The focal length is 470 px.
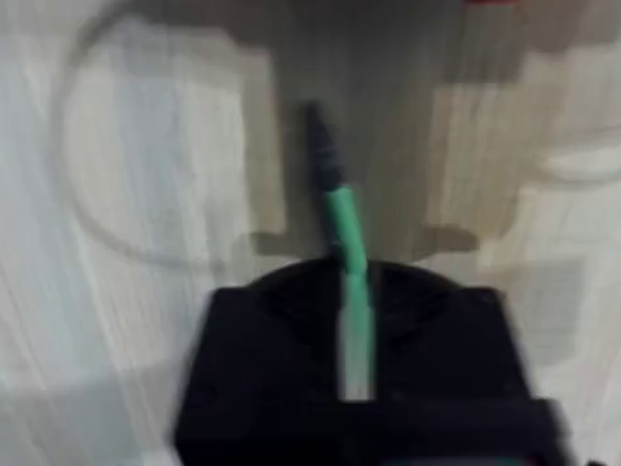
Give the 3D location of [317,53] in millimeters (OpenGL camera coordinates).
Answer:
(3, 62, -164)

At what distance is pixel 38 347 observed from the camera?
0.246 m

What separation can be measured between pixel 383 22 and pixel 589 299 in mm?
158

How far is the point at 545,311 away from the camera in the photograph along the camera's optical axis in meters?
0.217

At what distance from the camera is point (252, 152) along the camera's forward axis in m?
0.185

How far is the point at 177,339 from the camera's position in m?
0.238

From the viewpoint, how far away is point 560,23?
15.3 centimetres

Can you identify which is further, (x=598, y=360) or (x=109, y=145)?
(x=598, y=360)

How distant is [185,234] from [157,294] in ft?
0.121

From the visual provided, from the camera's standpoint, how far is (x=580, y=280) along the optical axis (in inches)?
8.16

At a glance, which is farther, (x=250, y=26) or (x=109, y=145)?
(x=109, y=145)

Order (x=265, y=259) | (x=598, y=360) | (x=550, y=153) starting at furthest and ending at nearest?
(x=598, y=360) > (x=265, y=259) > (x=550, y=153)

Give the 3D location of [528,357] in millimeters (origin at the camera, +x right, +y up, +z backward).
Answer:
(111, -64, -234)

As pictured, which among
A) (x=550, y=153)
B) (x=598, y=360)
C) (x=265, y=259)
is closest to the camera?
(x=550, y=153)

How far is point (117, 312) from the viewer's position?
23.1cm

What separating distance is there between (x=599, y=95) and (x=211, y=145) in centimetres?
14.6

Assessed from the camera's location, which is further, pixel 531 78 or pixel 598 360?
pixel 598 360

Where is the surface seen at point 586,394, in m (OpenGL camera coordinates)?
(0.149, -0.088, -0.246)

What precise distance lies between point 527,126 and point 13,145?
0.643ft

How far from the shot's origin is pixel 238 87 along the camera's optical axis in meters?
0.173

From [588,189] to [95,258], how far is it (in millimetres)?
211

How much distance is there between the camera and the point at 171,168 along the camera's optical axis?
19.1 cm
